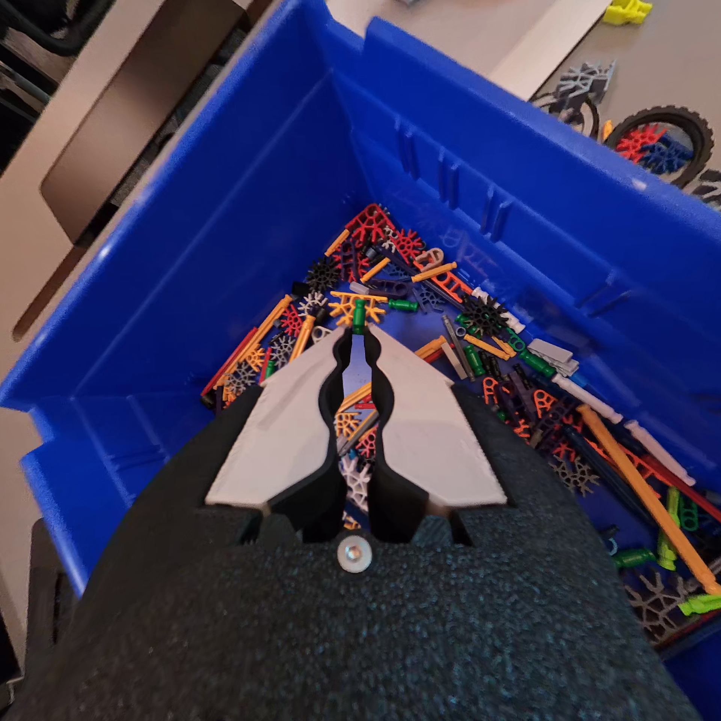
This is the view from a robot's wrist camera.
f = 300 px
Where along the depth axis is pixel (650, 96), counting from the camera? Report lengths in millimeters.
157 millimeters.
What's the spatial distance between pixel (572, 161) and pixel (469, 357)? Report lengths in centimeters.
10.3 centimeters.
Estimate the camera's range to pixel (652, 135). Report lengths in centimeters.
15.1 centimeters.
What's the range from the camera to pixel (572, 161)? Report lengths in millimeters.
75 millimeters.
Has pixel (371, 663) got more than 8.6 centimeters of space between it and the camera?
Nope.
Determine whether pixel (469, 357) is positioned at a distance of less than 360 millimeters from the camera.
Yep.
